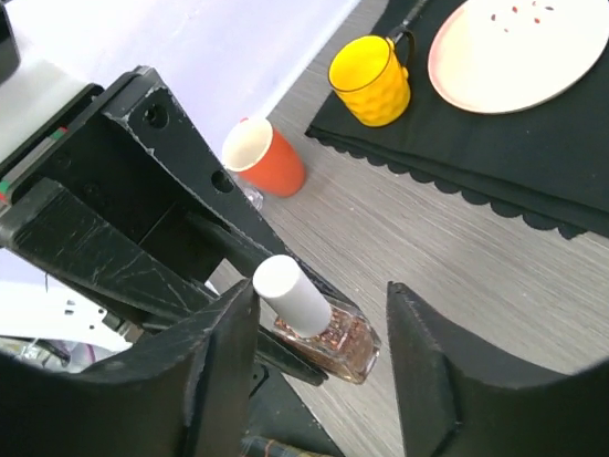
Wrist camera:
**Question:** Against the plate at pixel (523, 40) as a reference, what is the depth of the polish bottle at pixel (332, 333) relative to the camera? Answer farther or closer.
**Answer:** closer

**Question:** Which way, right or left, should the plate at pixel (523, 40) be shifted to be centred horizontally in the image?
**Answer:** left

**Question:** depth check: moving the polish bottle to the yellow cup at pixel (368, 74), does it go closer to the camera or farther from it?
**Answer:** farther

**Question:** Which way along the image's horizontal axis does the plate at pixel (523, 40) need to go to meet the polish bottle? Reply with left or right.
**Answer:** left

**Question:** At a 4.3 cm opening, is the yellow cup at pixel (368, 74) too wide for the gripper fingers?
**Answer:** yep

